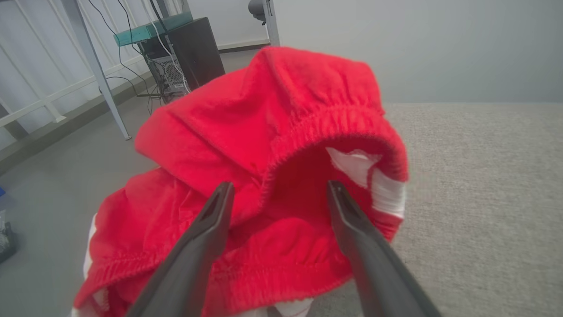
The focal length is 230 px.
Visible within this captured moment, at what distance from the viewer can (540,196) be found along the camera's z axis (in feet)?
0.506

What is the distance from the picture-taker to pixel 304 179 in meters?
0.110

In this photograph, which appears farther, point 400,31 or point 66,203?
point 66,203

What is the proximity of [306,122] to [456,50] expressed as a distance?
1.907 feet

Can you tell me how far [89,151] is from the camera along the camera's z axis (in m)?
1.340

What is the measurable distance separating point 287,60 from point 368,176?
58 mm

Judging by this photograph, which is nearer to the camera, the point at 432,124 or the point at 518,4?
the point at 432,124

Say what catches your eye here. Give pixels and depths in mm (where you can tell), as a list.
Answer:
- garment [265,146]
- white metal rail [35,106]
- dark computer case [189,51]: 1105 mm

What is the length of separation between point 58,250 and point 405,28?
119.2 cm

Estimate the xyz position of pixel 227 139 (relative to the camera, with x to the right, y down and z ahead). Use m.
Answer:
(-0.028, -0.010, 0.125)

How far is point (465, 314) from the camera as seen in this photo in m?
0.114

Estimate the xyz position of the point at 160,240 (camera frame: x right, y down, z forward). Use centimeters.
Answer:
(-6.7, 4.5, 12.6)

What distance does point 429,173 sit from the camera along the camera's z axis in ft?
0.646

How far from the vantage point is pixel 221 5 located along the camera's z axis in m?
2.207

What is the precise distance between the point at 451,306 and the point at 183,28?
1.265 m

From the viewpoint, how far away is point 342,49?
0.567 meters

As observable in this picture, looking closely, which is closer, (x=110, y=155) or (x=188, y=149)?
(x=188, y=149)

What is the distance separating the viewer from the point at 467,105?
0.273m
